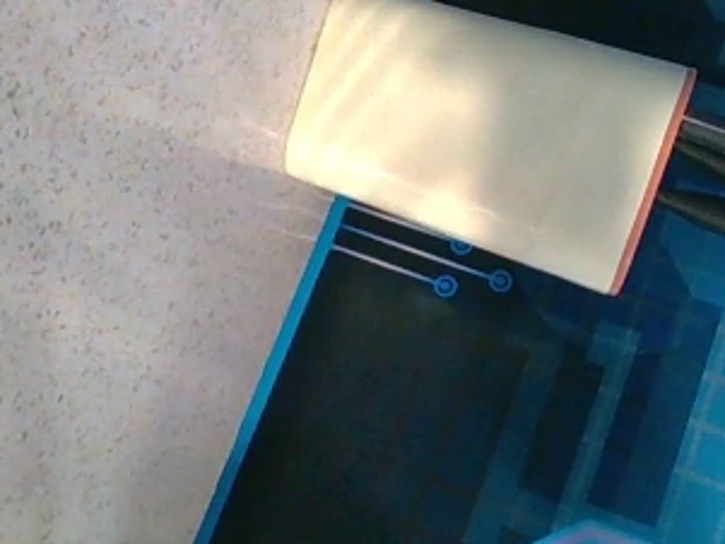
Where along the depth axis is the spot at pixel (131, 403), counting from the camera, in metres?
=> 0.455 m
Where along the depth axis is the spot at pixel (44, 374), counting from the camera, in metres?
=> 0.362 m
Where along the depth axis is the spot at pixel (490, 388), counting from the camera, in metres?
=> 0.713 m
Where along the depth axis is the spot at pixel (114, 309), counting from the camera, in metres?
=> 0.400 m
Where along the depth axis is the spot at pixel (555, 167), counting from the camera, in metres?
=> 0.501 m
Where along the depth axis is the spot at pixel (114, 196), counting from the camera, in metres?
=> 0.367 m
